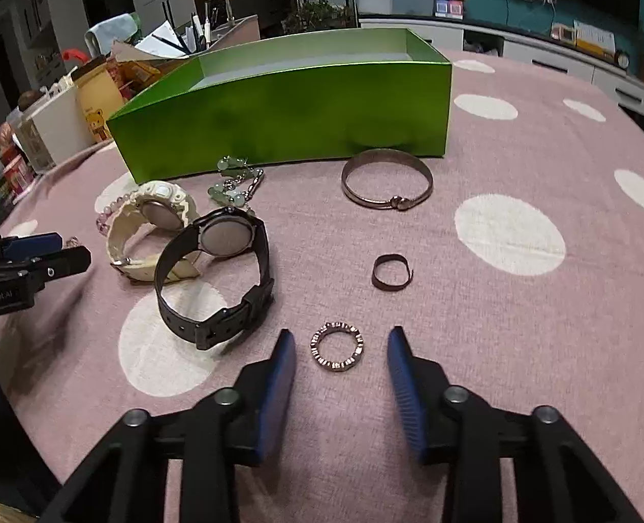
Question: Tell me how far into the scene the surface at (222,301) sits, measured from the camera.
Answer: Roughly 15.5 cm.

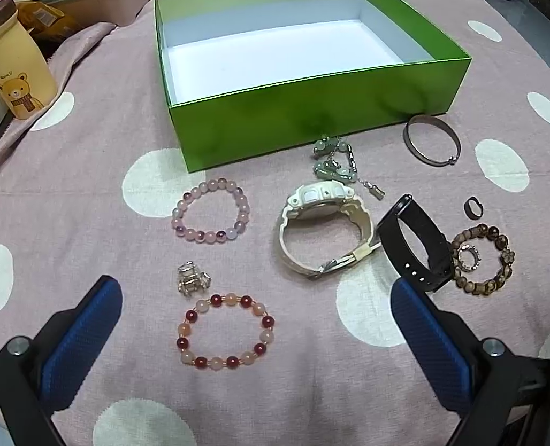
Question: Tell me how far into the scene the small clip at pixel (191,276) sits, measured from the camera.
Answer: Roughly 21.1 cm.

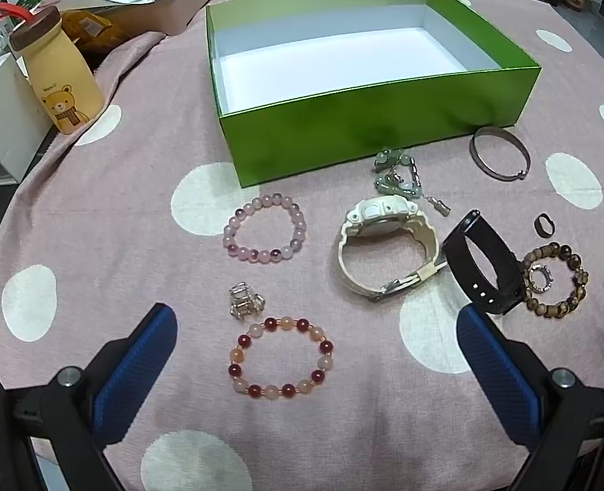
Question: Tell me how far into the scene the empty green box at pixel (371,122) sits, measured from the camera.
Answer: Roughly 23.1 cm.

